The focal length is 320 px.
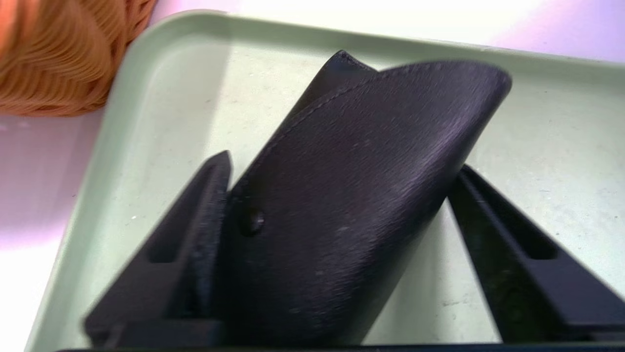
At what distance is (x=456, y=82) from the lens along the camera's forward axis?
3.87 inches

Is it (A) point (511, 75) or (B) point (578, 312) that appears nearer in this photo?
(B) point (578, 312)

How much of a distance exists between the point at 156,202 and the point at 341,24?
0.12 metres

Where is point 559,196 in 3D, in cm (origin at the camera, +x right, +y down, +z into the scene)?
(10.5, 0.8, 13.2)

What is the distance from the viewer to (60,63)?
9.9cm

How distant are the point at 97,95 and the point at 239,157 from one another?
68mm

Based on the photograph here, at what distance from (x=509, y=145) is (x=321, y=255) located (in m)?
0.10

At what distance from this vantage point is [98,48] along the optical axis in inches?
4.54

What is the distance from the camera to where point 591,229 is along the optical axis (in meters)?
0.13

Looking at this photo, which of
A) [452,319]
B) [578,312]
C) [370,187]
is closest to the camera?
[578,312]

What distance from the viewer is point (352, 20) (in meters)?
0.15

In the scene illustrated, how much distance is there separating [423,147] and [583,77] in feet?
0.35

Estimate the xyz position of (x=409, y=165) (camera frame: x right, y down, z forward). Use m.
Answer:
(0.029, -0.004, 0.094)

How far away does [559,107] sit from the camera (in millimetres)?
140

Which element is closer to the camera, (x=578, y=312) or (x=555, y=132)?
(x=578, y=312)

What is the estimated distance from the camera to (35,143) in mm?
142

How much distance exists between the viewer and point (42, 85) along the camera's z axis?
10.1 centimetres
